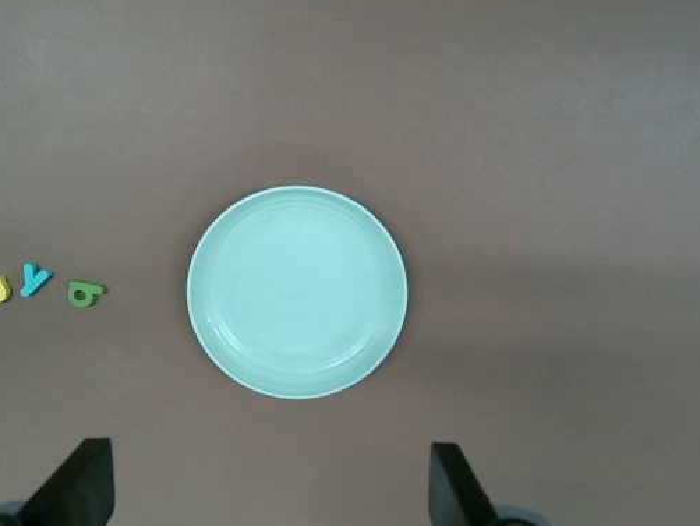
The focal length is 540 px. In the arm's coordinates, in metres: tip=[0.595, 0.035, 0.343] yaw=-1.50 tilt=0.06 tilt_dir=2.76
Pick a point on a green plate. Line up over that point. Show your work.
Green plate: at (297, 279)
Where the gripper would land: (306, 259)
Error right in the image ≈ -0.007 m
Error up in the image ≈ -0.020 m
Image right, in the arm's axes = (cos(yaw), sin(yaw)) = (cos(-1.50), sin(-1.50)) = (0.071, -0.997)
Image up, in the arm's axes = (-sin(yaw), cos(yaw)) = (0.997, 0.071)
Move = error right * image right + error up * image up = -0.007 * (0.071, -0.997) + (-0.020) * (0.997, 0.071) = (-0.020, 0.006) m
Target = tip + move = (0.595, 0.035) + (-0.020, 0.006) = (0.575, 0.041) m
Distance to move = sqrt((-0.020)^2 + 0.006^2) = 0.021 m
Lined up before moving (within 0.02 m)? 0.021 >= 0.02, so no
